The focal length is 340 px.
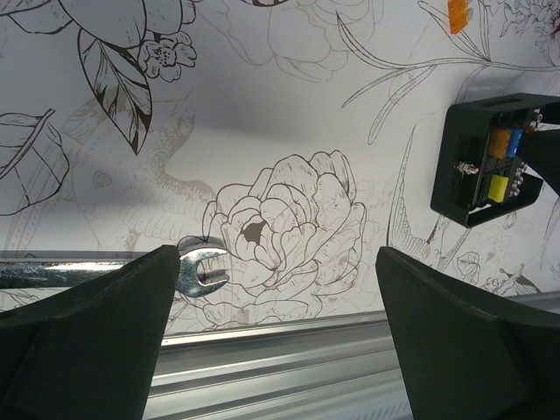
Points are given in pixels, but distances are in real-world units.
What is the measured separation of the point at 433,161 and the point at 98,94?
22.1 cm

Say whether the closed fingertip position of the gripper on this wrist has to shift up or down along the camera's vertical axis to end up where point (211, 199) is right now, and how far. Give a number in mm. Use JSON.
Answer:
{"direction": "up", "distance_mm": 25}

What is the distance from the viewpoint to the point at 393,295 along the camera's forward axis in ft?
0.425

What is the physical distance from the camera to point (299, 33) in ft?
0.560

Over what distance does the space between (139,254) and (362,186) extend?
14.5 centimetres

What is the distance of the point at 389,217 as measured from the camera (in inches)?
10.13

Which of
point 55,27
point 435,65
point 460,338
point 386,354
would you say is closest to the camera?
point 460,338

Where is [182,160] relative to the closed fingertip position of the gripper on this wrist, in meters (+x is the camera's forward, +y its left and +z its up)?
(0.020, 0.042, 0.043)

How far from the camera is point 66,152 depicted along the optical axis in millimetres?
146

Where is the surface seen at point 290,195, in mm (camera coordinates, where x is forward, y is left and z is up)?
(208, -6, 10)

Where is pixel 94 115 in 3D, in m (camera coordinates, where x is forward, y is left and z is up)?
(0.145, 0.080, 0.041)

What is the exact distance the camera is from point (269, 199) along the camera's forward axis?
7.98 inches

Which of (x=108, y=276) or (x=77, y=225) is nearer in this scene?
(x=108, y=276)

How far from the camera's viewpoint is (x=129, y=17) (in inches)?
5.39

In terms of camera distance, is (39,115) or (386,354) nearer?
(39,115)

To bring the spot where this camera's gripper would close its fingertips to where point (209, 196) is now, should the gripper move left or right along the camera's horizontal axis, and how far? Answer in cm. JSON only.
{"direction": "left", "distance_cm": 3.2}

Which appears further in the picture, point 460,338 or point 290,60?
point 290,60

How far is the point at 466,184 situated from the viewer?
248mm

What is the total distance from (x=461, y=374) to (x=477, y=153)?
0.196 m

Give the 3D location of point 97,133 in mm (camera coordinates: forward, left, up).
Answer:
(148, 80, 34)

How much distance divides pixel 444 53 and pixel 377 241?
0.446 ft

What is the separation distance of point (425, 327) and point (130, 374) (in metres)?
0.090

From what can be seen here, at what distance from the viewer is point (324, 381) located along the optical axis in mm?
306

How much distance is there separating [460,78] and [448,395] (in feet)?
0.707

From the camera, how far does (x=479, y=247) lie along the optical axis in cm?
33.6

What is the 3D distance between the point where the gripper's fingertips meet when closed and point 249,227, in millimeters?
56

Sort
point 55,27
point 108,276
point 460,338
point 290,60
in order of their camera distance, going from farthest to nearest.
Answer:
point 290,60 → point 55,27 → point 108,276 → point 460,338
